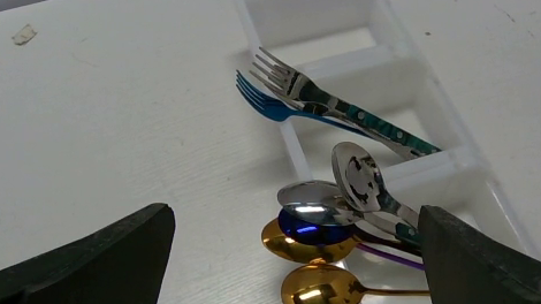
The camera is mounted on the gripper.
Say whether the arm needs to shift left or right to align with the blue fork at pixel (274, 108). Left.
how far ahead of the gripper tips is the blue fork at pixel (274, 108) along its axis
No need to be exact. 0.19 m.
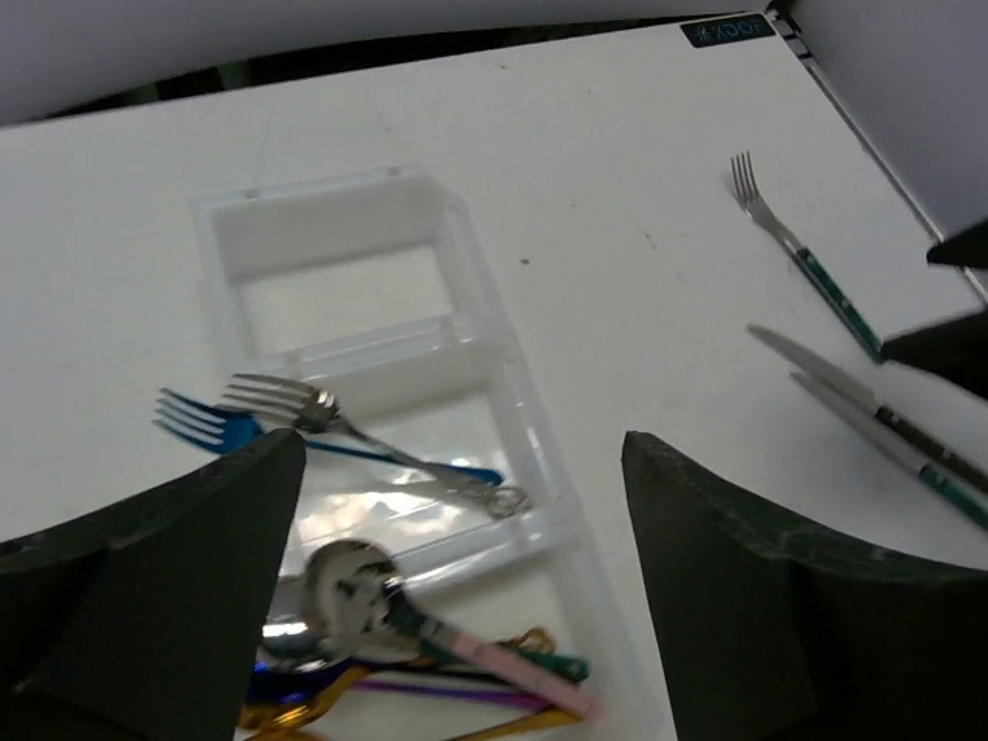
Say whether the arm needs to shift left or right to align with the tray at pixel (351, 286). Left.
how far ahead of the gripper tips is the blue fork at pixel (218, 431) along its axis
No need to be exact. 0.08 m.
